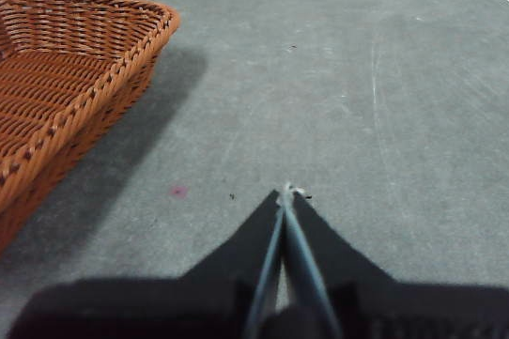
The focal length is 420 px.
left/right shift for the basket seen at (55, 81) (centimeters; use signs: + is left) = +20.0
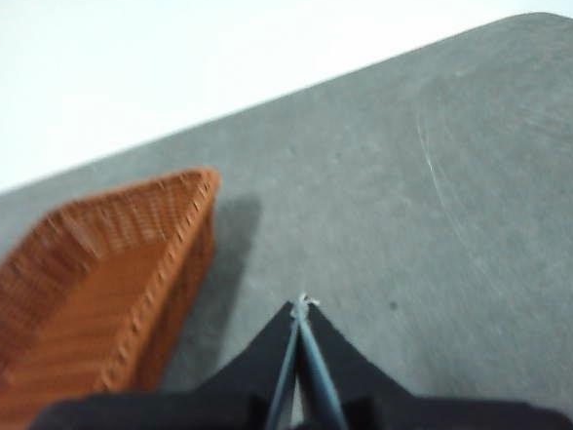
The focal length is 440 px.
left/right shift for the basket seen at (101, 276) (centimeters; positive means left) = +19.0
